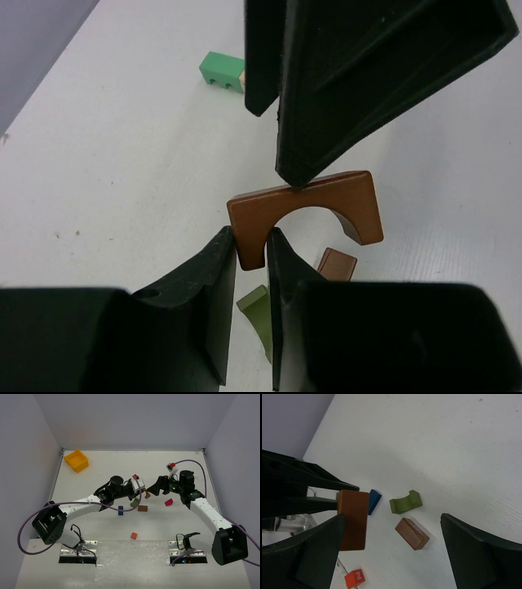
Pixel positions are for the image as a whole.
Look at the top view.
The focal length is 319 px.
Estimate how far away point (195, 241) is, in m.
0.349
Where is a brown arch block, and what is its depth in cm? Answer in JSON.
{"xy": [327, 204], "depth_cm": 13.7}
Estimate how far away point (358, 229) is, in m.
0.143
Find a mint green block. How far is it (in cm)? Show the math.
Location: (222, 69)
Edges: (219, 86), (228, 55)
Apparent size = sqrt((228 - 219)^2 + (86 - 55)^2) = 32 px
Real size: about 3.9 cm
Distance = focal length * real size / apparent size = 319 * 3.9 / 32 = 38.9 cm
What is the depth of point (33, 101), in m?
0.477
